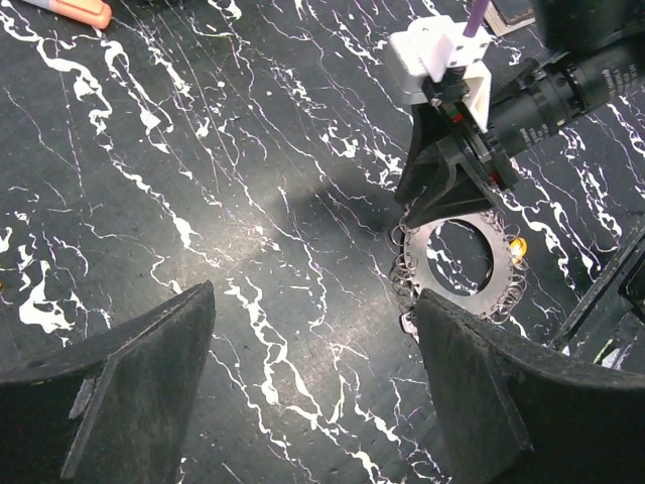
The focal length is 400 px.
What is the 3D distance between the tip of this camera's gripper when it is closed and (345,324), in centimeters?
23.9

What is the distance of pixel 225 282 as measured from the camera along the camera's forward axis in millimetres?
353

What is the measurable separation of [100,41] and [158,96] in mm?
73

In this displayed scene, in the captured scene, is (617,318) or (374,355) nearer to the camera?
(374,355)

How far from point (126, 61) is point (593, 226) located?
582 mm

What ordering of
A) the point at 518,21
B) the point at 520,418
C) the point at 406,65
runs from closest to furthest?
1. the point at 520,418
2. the point at 406,65
3. the point at 518,21

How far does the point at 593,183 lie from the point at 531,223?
13.6 centimetres

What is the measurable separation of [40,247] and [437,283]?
36.9 cm

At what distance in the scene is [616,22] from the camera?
219mm

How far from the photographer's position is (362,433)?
1.188 ft

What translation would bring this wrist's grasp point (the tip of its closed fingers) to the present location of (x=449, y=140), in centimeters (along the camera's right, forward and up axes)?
(9.4, 12.0, 9.0)

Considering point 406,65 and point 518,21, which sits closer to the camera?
point 406,65

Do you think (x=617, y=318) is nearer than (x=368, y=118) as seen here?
No

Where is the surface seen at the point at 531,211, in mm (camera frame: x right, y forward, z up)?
(268, 486, 42)

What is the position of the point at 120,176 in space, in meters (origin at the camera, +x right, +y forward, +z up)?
(-0.171, 0.344, 0.059)

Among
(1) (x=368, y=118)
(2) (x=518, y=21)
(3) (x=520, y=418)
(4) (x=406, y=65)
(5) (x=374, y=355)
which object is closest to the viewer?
(3) (x=520, y=418)

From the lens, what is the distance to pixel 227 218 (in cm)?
36.6

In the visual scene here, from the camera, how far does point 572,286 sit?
480 millimetres

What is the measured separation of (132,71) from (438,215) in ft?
1.03

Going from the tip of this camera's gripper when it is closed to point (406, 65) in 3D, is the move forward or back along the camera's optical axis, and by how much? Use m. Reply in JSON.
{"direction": "forward", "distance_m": 0.078}

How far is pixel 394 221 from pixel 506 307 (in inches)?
6.43

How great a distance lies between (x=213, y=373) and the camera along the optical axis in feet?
1.09

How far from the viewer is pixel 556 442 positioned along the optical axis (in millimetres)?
61

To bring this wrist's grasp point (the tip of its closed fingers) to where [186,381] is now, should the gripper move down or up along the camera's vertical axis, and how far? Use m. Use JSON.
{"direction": "down", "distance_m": 0.022}

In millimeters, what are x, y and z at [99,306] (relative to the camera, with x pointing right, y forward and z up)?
(-175, 318, -50)

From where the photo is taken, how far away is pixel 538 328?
451 millimetres

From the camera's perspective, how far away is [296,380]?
1.161ft
